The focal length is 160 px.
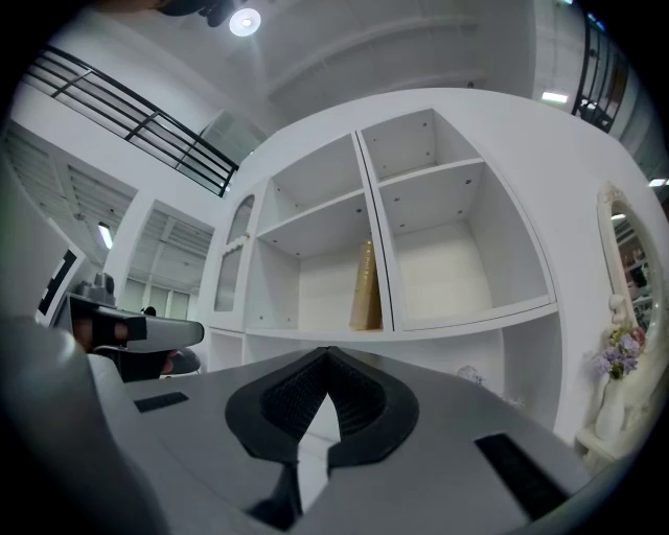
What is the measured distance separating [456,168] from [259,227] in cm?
60.3

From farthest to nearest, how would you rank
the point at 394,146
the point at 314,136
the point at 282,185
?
the point at 314,136, the point at 282,185, the point at 394,146

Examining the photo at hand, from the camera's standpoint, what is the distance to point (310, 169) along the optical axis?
602 millimetres

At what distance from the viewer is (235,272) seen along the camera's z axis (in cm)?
50.7

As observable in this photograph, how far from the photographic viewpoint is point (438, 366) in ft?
1.137

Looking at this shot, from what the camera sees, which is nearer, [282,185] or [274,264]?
[274,264]

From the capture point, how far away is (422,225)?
1.521ft

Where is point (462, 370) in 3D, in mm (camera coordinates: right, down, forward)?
(342, 277, 305)

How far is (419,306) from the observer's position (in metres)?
0.427

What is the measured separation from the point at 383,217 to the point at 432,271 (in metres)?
0.265

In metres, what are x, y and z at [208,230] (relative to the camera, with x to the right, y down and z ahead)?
(-1.538, -0.446, 1.606)

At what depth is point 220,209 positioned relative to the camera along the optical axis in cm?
167.3

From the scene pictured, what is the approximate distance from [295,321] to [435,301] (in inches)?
19.73

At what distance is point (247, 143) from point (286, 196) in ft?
12.265

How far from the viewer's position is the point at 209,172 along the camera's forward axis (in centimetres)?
176.4

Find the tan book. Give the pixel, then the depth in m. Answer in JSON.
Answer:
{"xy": [366, 287], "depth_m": 0.365}

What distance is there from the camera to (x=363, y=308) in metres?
0.351

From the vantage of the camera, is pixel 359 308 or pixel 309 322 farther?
pixel 309 322
